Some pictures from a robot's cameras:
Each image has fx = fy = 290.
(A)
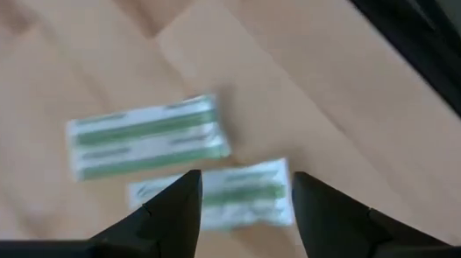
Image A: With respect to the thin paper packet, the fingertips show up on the right side of the frame.
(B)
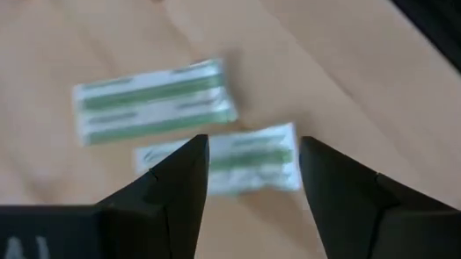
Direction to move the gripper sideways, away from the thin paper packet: right.
